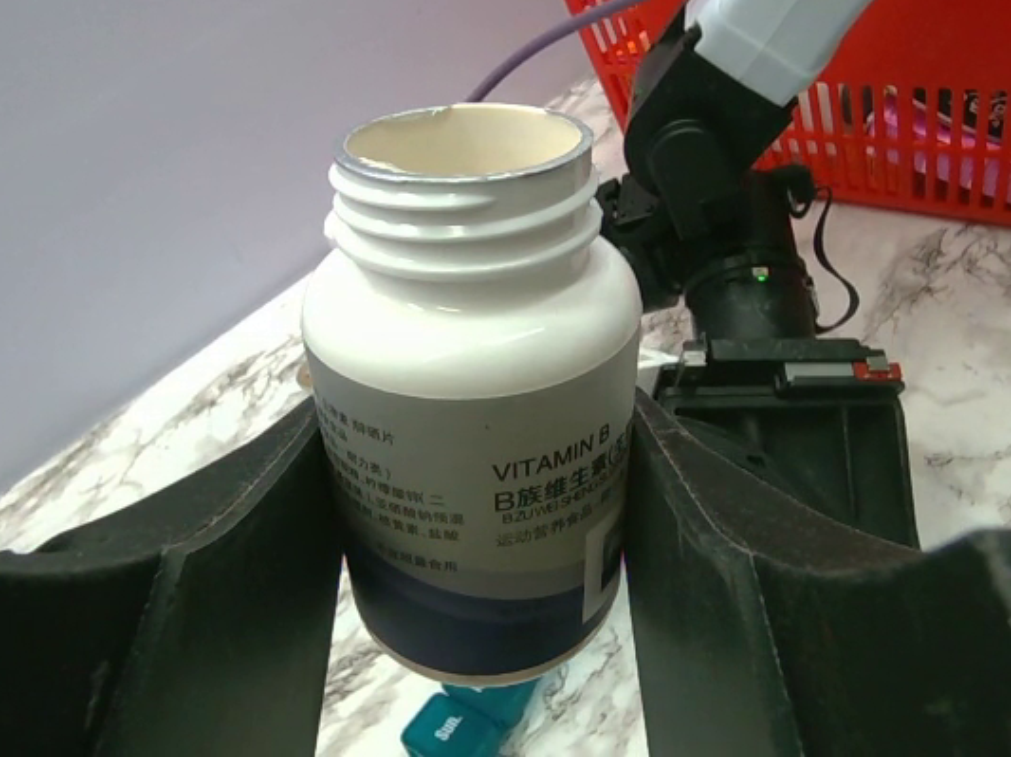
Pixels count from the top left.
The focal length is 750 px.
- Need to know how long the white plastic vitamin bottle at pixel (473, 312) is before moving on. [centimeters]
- Approximately 9.0 cm.
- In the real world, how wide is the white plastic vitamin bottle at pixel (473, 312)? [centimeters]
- Just about 4.5 cm.
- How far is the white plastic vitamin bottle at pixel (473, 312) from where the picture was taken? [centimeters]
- Roughly 9.1 cm.
